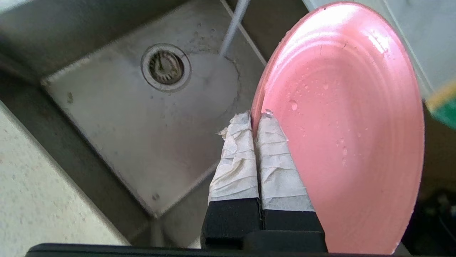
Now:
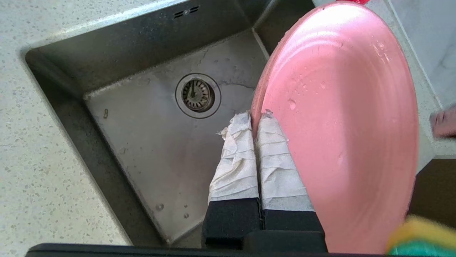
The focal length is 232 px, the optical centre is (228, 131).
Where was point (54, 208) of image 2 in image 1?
[18, 198]
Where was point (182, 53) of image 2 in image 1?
[141, 23]
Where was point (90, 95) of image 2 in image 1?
[48, 79]
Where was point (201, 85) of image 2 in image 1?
[168, 56]
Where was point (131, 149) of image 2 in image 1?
[103, 131]
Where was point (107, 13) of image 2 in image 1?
out of view
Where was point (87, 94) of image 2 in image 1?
[44, 78]
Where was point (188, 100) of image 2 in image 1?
[156, 73]
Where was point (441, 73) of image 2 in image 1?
[407, 14]
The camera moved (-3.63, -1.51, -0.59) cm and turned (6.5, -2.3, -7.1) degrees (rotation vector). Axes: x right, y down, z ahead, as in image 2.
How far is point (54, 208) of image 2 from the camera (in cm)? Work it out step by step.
Match in image 1: (18, 198)
Lens distortion: small
With the camera's turn undone = (18, 198) rotated by (-6.5, 2.3, 7.1) degrees = (20, 198)
Parallax in x = 20 - 54 = -34 px
Pixels from centre = 20 - 228 = -208 px
Depth = (focal length · move right - pixels from centre · move ahead) / parallax = (232 · (-3.63) - (-208) · (-0.59)) / (-34) = (-842.16 - 122.72) / (-34) = -964.88 / (-34) = 28.4 cm
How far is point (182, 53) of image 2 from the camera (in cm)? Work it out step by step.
Match in image 1: (141, 23)
Lens distortion: small
With the camera's turn undone = (141, 23) rotated by (-6.5, 2.3, 7.1) degrees = (167, 46)
Parallax in x = 167 - 182 = -15 px
Pixels from centre = 167 - 228 = -61 px
Depth = (focal length · move right - pixels from centre · move ahead) / parallax = (232 · (-3.63) - (-61) · (-0.59)) / (-15) = (-842.16 - 35.99) / (-15) = -878.15 / (-15) = 58.5 cm
